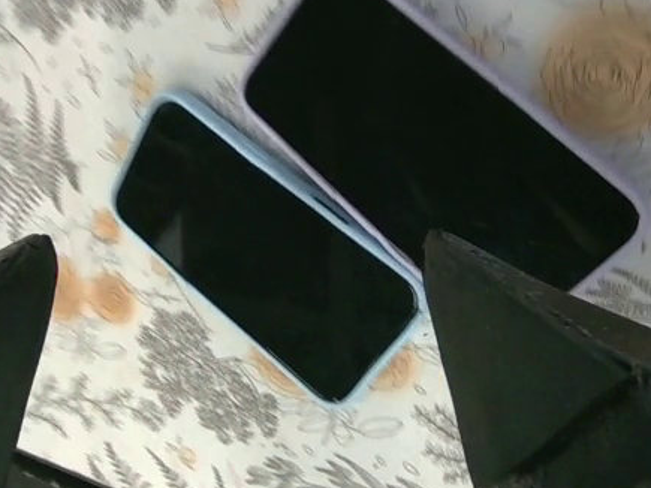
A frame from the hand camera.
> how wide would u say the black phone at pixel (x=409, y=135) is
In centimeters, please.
about 7.0 cm
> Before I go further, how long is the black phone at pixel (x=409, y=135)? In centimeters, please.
about 14.3 cm
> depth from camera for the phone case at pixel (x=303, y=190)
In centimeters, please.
about 26.7 cm
